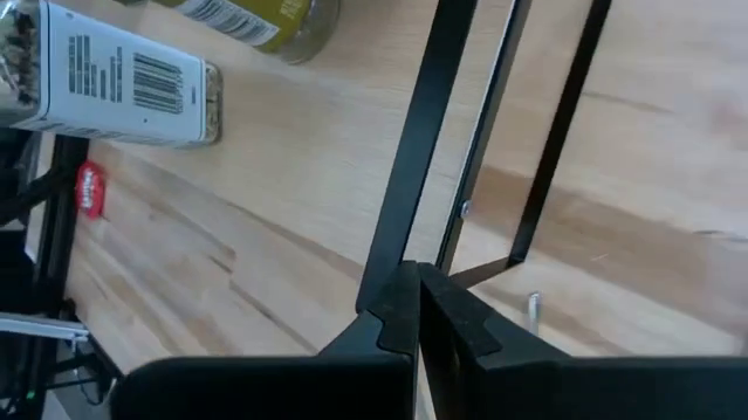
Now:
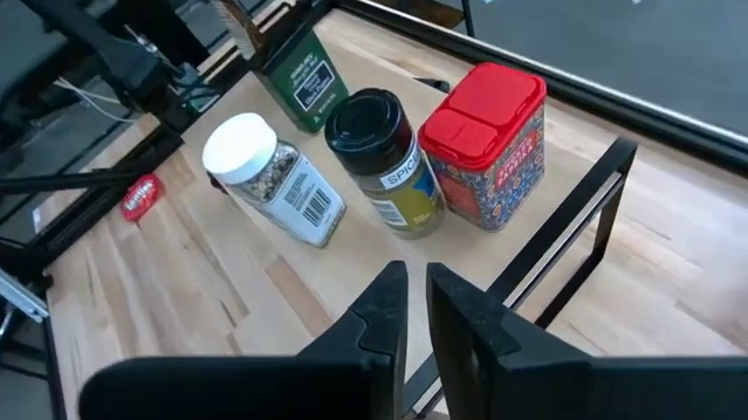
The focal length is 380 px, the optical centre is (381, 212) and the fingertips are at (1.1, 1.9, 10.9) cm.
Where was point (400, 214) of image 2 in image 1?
[250, 12]
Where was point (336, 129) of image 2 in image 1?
out of view
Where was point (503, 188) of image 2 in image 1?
out of view
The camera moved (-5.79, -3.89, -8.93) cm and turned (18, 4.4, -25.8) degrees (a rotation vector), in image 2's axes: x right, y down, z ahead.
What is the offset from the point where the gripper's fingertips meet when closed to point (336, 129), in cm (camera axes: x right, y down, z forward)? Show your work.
Match in image 1: out of view, so can't triangulate
Depth ≈ 20.0 cm
Right of the camera = (x - centre x) · depth / focal length = (336 - 381) · 20.0 / 380 = -2.4 cm
Down from the camera = (y - centre y) · depth / focal length = (129 - 212) · 20.0 / 380 = -4.4 cm
From the fingertips = (right, down, depth) - fingertips = (-2.4, -4.4, 20.0) - (1.1, 1.9, 10.9) = (-3.5, -6.3, 9.1) cm
If I closed now, would that point be between the fingertips? no
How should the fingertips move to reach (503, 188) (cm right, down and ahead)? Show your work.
Match in image 1: out of view, so can't triangulate
Depth ≈ 22.2 cm
Right of the camera = (x - centre x) · depth / focal length = (503 - 381) · 22.2 / 380 = 7.1 cm
Down from the camera = (y - centre y) · depth / focal length = (188 - 212) · 22.2 / 380 = -1.4 cm
From the fingertips = (right, down, depth) - fingertips = (7.1, -1.4, 22.2) - (1.1, 1.9, 10.9) = (6.0, -3.3, 11.3) cm
If I closed now, would that point be between the fingertips? no
